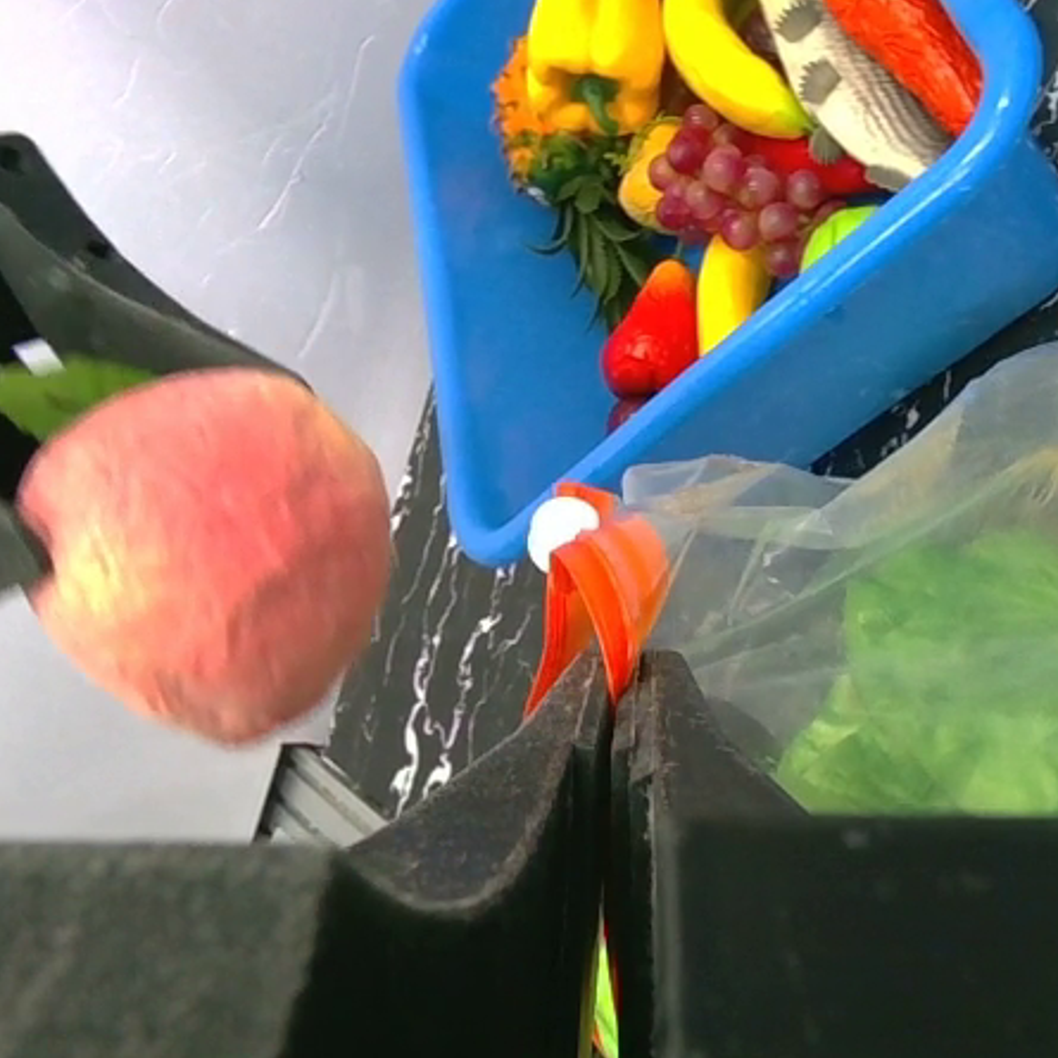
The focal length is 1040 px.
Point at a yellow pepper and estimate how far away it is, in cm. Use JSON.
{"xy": [595, 27], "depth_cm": 50.2}
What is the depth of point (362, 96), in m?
0.740
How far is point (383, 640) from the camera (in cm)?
75.1
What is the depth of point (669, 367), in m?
0.525
